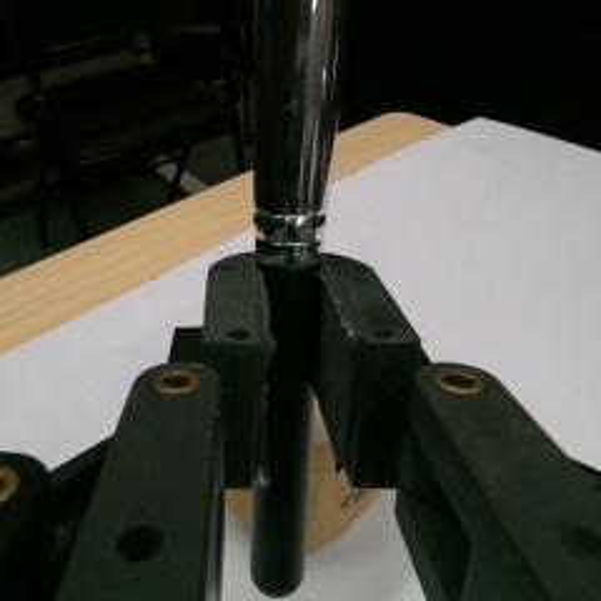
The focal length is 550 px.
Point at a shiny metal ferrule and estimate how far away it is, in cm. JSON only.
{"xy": [306, 93], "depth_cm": 8.8}
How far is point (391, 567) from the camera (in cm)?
21.6
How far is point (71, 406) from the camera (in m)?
0.282
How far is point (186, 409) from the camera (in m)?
0.068
